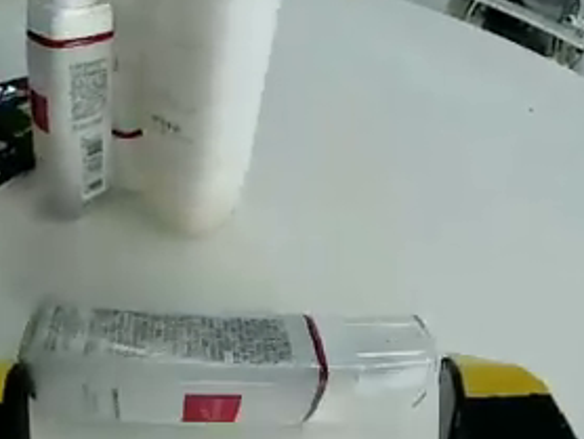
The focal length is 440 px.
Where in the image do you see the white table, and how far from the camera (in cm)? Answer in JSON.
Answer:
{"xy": [515, 192], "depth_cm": 29.0}

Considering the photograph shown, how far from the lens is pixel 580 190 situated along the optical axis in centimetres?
32.5

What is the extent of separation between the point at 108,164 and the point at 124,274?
4.8cm

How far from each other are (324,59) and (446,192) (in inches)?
8.68

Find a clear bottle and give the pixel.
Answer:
(221, 366)

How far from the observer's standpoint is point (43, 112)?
0.143m

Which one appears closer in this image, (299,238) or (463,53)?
(299,238)

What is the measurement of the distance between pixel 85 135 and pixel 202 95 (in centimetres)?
5.1

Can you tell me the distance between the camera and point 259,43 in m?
0.144

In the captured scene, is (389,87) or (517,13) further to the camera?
(517,13)

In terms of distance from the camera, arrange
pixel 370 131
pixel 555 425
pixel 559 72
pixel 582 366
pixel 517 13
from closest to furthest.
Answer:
pixel 555 425, pixel 582 366, pixel 370 131, pixel 559 72, pixel 517 13

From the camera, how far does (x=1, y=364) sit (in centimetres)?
8.9

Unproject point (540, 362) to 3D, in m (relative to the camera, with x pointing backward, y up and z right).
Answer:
(-0.171, -0.066, 0.113)

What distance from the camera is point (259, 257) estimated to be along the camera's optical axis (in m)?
0.187

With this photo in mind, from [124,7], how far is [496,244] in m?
0.221

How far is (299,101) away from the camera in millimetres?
324

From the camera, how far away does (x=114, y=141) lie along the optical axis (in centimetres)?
17.4

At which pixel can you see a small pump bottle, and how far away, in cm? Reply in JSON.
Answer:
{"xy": [70, 85], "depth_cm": 13.8}

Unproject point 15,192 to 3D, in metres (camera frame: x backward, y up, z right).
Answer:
(-0.179, 0.010, -0.129)

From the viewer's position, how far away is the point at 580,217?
286mm
